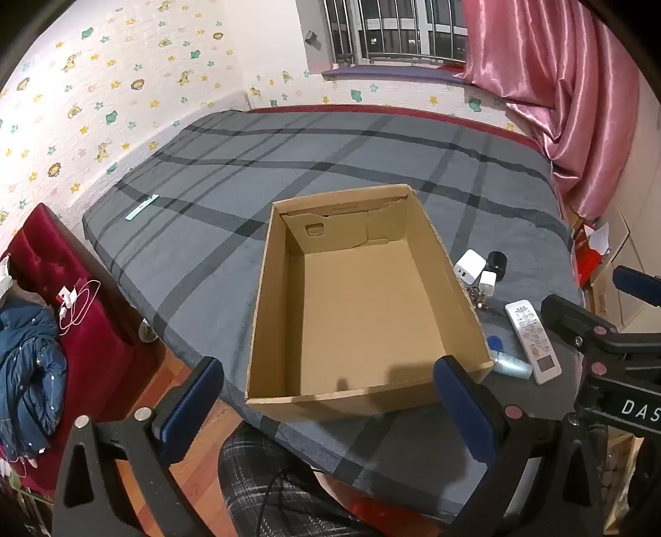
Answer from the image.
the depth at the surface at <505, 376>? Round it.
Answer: 0.26 m
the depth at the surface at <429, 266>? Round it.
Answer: 0.33 m
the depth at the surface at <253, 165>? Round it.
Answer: 0.78 m
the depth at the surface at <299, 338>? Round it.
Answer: 0.35 m
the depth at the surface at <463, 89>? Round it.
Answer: 0.85 m
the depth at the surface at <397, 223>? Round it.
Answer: 0.42 m
